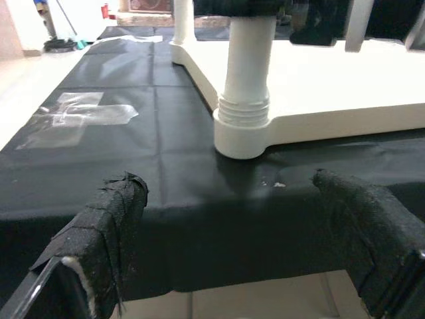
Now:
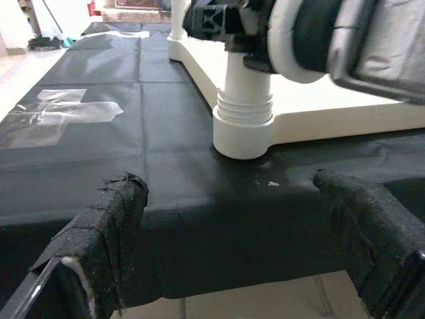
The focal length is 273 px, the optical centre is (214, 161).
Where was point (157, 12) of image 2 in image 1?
[170, 16]
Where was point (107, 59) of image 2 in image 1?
[122, 63]
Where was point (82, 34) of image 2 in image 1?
[97, 39]
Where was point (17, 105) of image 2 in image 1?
[40, 107]
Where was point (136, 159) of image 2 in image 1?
[150, 159]
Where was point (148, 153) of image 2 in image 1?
[161, 154]
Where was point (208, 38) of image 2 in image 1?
moved
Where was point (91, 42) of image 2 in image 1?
[107, 46]
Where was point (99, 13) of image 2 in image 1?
[114, 17]
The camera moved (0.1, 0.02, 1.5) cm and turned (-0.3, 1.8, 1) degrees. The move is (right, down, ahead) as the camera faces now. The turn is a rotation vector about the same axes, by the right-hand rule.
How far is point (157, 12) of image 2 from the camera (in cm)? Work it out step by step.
Same point in image 1: (170, 16)
Lens distortion: small
With the camera's turn undone = (170, 16) rotated by (0.3, -1.8, -1) degrees = (158, 14)
Parallax in y = 14 − 12 = 2 px, too small to triangulate
Estimated depth ≈ 112.8 cm
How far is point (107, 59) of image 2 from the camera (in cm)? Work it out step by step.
Same point in image 1: (122, 63)
Lens distortion: small
With the camera's turn undone = (122, 63) rotated by (0.3, -1.8, -1) degrees = (110, 62)
Parallax in x = 110 − 107 = 3 px, too small to triangulate
Estimated depth ≈ 49.5 cm
